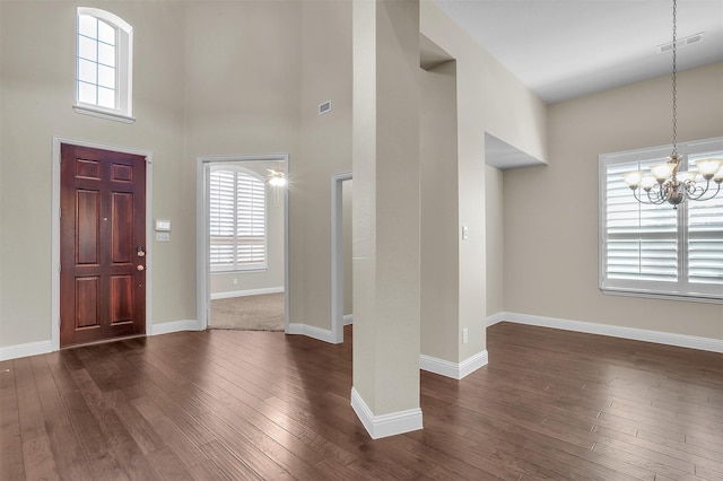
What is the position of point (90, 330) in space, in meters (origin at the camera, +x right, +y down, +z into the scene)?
(-3.32, 1.10, 4.29)

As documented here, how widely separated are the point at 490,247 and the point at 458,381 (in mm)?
2800

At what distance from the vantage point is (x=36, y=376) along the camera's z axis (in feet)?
10.6

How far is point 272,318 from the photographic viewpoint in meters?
5.67

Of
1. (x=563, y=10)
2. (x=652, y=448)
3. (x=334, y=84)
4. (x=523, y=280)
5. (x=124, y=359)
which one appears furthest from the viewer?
(x=523, y=280)

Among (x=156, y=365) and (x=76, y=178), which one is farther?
(x=76, y=178)

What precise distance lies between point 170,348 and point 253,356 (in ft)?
3.60

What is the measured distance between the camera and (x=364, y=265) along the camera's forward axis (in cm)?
244

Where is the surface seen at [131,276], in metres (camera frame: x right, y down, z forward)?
(-3.01, 0.47, 4.59)

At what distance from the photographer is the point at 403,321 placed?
7.75ft

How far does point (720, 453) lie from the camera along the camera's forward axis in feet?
6.81

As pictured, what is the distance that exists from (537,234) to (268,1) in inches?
203

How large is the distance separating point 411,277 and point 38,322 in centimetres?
426

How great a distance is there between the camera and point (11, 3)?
3723mm

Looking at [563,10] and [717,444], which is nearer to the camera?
[717,444]

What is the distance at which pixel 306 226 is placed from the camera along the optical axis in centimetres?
478

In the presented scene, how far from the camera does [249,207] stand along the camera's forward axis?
26.9 ft

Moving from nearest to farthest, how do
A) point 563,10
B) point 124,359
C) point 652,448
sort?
point 652,448 < point 563,10 < point 124,359

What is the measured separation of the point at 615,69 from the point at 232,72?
493cm

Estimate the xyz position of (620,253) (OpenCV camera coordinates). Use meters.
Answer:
(3.44, 0.17, 4.65)

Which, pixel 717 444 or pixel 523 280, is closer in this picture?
pixel 717 444

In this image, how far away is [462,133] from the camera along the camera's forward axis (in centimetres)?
329

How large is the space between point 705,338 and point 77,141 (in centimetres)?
772
